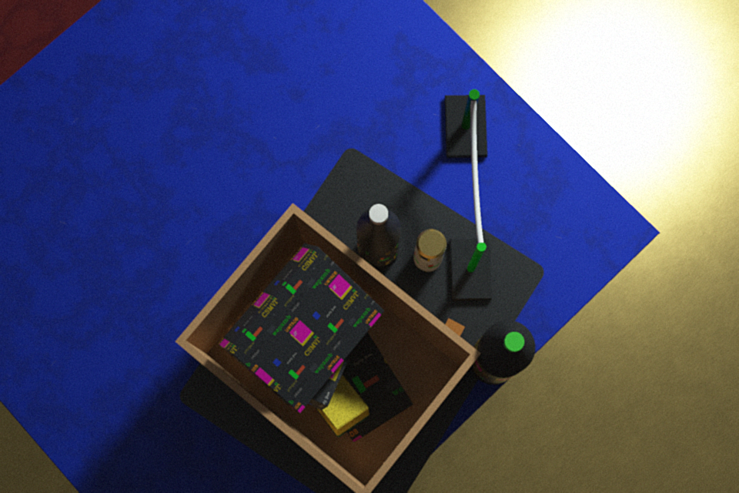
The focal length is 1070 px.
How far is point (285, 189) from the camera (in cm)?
202.5
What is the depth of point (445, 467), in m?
2.71
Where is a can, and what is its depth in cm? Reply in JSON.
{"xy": [429, 249], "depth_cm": 186.3}
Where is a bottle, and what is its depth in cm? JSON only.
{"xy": [379, 236], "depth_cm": 177.7}
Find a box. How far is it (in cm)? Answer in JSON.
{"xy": [302, 326], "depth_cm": 171.3}
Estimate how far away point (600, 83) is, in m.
2.91
